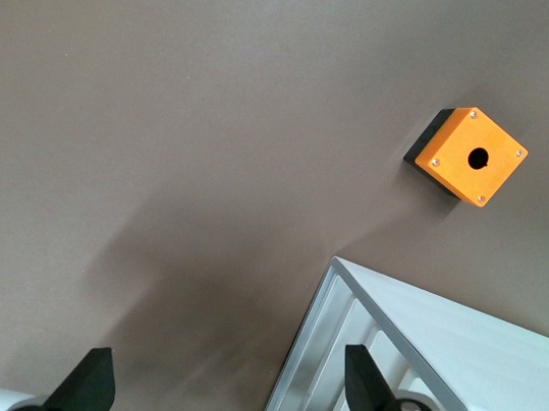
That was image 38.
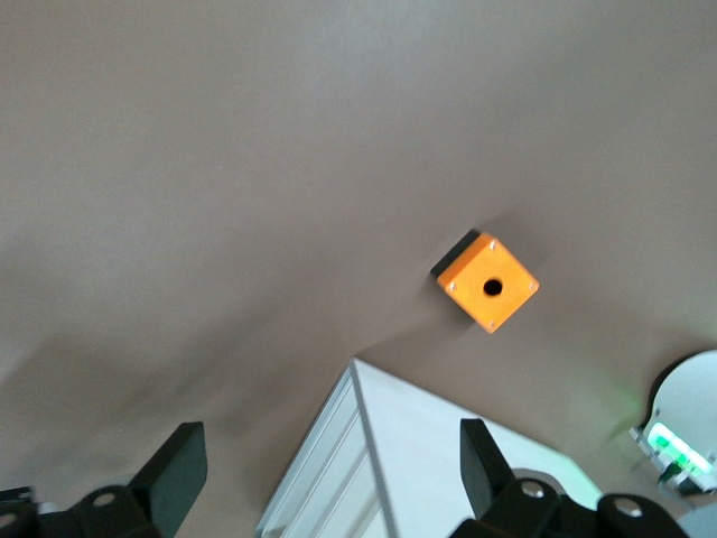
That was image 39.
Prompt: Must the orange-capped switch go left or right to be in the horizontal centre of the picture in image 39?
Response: Left.

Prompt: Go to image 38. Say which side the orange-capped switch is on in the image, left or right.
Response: Right.

